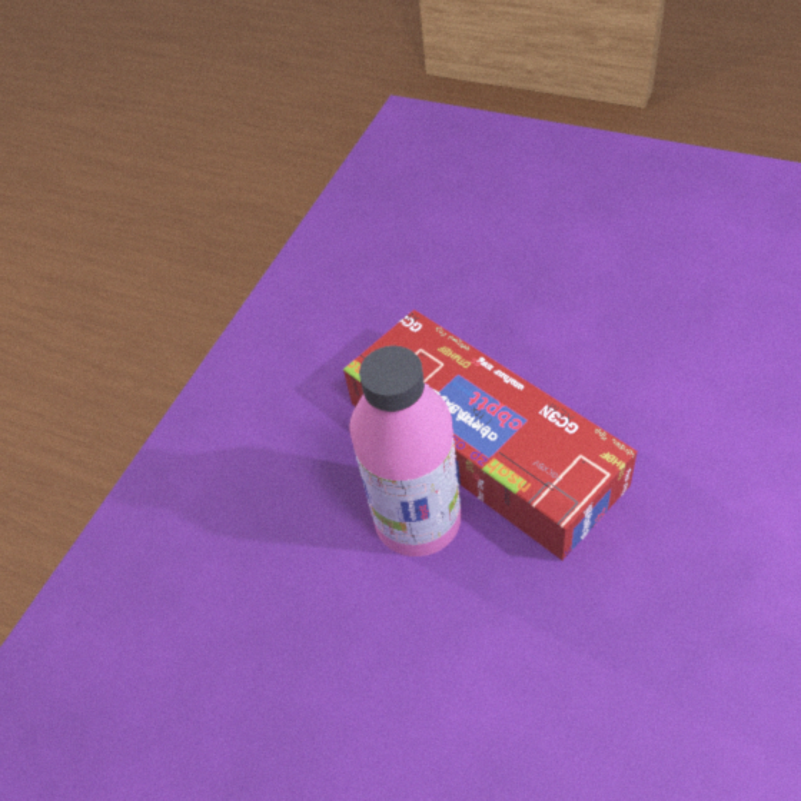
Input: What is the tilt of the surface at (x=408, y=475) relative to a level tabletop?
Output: 90 deg
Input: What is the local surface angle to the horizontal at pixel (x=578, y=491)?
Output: 0 deg
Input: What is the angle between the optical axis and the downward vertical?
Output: 37 deg
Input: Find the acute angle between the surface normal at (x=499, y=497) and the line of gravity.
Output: 90 deg
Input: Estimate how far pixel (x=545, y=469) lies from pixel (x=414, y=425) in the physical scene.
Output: 10 cm
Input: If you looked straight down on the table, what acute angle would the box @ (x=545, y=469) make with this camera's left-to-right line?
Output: 44 deg
